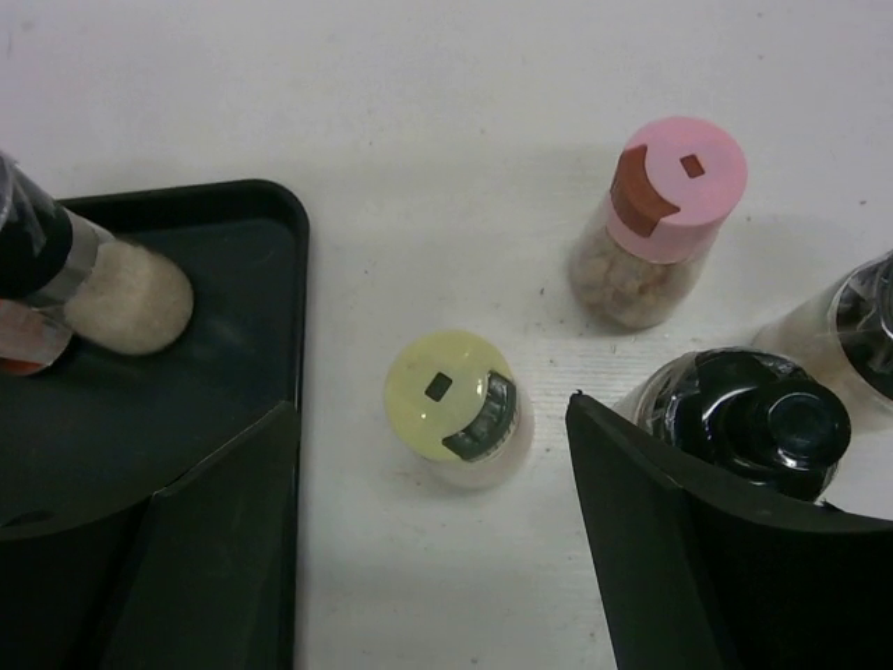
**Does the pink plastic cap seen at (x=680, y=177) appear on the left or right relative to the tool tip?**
right

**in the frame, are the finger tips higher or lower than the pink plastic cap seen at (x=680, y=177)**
lower

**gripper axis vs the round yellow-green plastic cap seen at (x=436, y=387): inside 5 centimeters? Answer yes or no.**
yes

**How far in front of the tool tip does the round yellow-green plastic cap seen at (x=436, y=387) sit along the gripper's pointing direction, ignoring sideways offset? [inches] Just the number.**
1.2

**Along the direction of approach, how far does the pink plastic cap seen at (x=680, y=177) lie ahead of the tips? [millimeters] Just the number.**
93

